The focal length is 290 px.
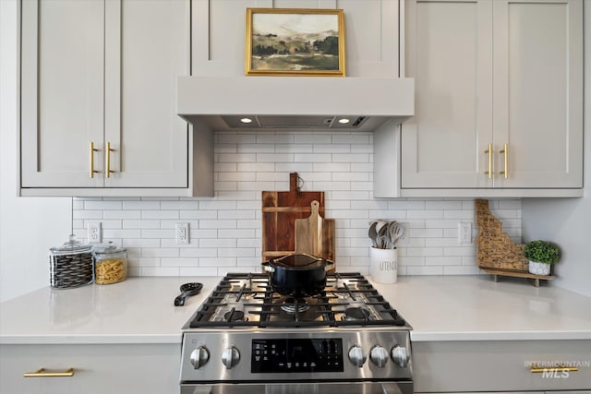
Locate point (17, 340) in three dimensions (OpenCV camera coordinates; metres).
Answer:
(-0.98, 0.51, 1.02)

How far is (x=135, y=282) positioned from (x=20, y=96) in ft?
3.52

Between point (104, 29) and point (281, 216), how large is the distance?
4.23 ft

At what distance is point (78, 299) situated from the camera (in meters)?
1.39

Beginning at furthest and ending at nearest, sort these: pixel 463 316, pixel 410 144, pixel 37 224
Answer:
1. pixel 37 224
2. pixel 410 144
3. pixel 463 316

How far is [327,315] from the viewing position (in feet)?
3.76

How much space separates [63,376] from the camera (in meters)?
1.03

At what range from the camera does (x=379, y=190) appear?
66.2 inches

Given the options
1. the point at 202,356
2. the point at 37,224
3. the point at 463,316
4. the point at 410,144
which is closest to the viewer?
the point at 202,356

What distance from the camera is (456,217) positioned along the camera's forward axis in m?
1.80

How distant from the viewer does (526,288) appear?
1564 mm

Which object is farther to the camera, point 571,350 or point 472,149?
point 472,149

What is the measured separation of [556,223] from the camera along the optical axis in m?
1.58

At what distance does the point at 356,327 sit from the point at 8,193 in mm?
2132

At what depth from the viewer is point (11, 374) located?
40.9 inches

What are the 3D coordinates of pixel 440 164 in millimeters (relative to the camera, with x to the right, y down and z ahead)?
(713, -159, 1425)

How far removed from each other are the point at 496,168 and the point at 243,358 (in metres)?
1.42

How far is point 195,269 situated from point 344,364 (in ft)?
3.60

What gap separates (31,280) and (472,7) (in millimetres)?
2886

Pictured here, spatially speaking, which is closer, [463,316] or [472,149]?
[463,316]

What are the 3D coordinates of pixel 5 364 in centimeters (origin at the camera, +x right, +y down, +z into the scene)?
(-104, 60, 104)

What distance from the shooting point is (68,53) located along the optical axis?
1386 millimetres

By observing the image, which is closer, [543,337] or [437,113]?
[543,337]
